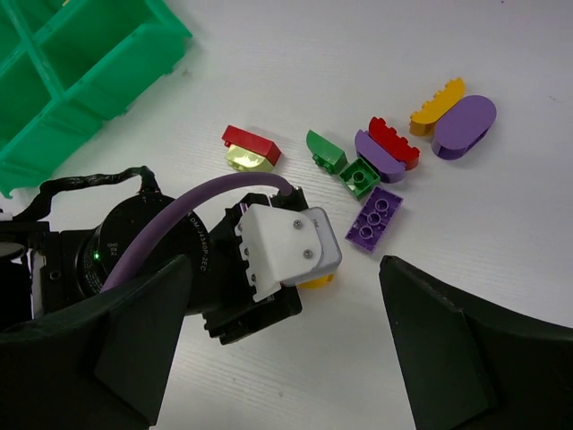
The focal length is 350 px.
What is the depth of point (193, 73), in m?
0.487
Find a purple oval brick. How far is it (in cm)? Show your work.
Location: (466, 123)
Edge pixels: (447, 111), (478, 142)
Apparent size = √((478 − 447)² + (142 − 111)²) = 44 px
True size ≈ 4.2 cm
Distance = focal length × true size / apparent size = 350 × 4.2 / 44 = 33.4 cm
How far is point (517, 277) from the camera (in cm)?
32.6
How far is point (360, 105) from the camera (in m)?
0.408
